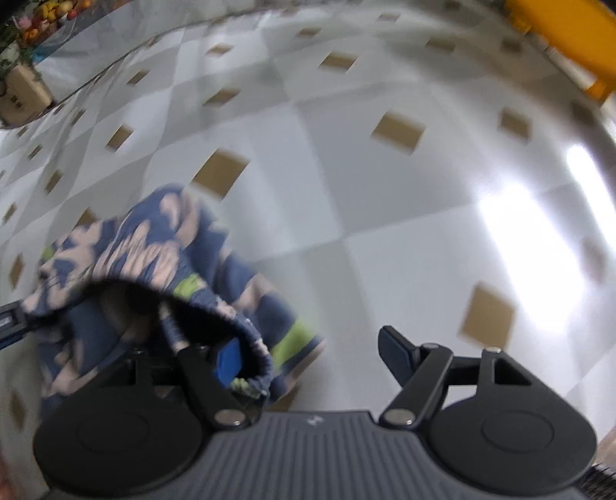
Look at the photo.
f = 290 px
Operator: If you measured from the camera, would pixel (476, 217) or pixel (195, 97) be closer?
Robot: pixel (476, 217)
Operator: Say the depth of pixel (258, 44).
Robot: 16.3 inches
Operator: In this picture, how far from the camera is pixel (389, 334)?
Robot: 4.7 inches
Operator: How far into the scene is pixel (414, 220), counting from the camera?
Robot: 8.4 inches
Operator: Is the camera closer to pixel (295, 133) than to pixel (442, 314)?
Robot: no
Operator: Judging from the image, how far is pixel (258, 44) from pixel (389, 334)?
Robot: 21.8 inches
